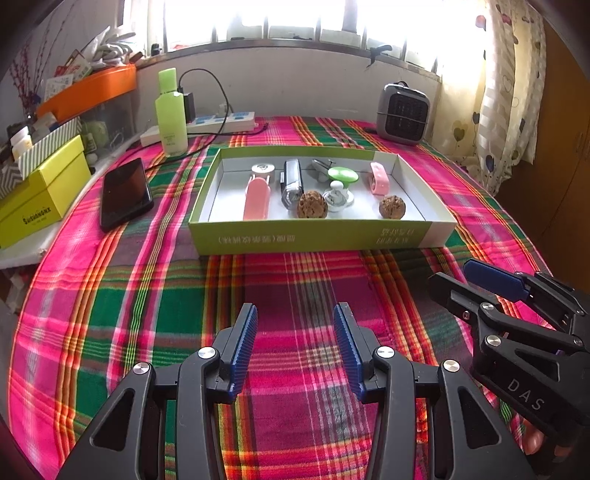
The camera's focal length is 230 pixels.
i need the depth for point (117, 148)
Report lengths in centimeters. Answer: 39.1
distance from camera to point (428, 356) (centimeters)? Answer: 12.8
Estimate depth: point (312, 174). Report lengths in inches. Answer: 10.9
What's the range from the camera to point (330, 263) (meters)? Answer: 0.183
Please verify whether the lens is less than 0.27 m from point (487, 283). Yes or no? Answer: yes
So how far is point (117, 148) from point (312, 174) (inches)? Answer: 19.7
